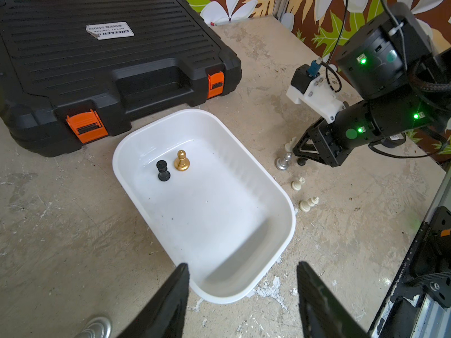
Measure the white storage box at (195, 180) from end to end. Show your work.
Physical size ≈ 24.6 cm
Edge pixels: (154, 122), (263, 275)
Size in pixels = √((263 − 154)² + (275 − 122)²) = 188 px
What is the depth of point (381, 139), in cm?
25.5
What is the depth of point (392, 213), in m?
0.393
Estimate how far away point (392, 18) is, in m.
0.175
